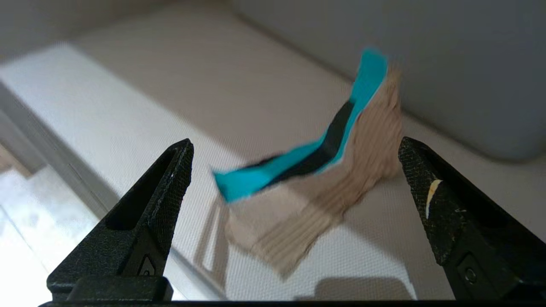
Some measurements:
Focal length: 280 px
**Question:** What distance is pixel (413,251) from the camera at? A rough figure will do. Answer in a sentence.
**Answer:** Its depth is about 132 millimeters.

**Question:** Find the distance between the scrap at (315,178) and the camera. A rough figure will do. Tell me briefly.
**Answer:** Looks like 159 millimeters.

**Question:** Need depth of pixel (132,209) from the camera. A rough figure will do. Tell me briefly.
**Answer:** Close to 79 millimeters.

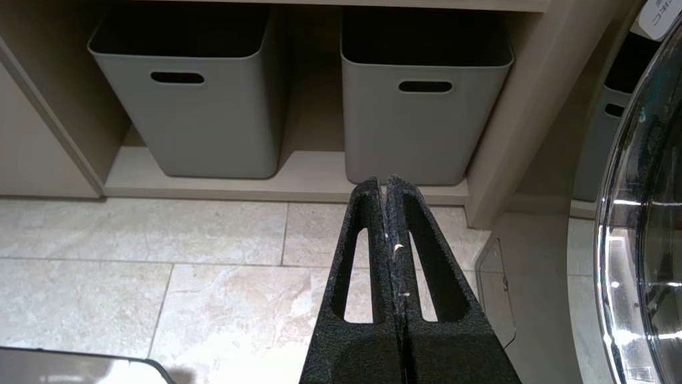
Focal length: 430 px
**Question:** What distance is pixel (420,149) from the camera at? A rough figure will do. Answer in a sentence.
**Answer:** Its depth is about 742 millimeters.

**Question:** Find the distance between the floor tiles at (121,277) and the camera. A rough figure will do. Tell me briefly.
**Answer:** Looks like 771 millimeters.

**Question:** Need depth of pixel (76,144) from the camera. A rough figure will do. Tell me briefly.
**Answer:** Close to 749 millimeters.

